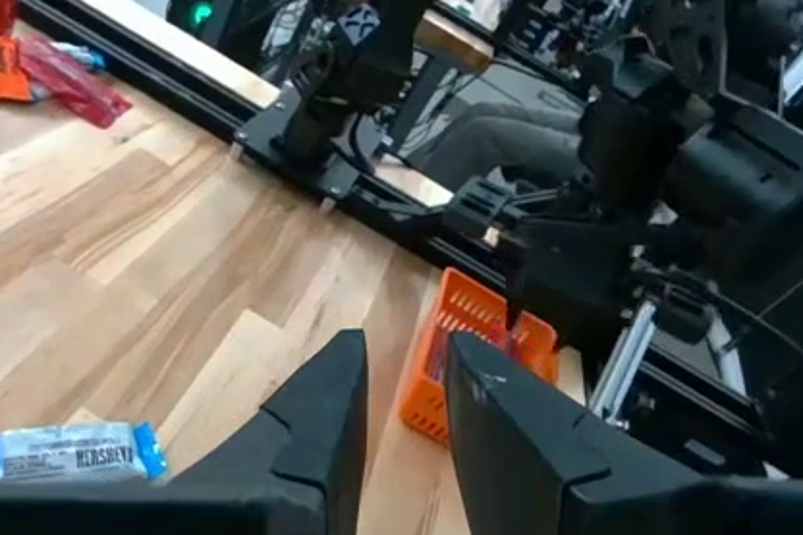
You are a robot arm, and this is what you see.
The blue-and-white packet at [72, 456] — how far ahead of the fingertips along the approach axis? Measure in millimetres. 166
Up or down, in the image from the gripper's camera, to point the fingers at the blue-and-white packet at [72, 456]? down
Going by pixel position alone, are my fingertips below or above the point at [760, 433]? above
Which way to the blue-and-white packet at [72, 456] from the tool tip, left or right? left
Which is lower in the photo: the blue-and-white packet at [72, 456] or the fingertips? the blue-and-white packet at [72, 456]
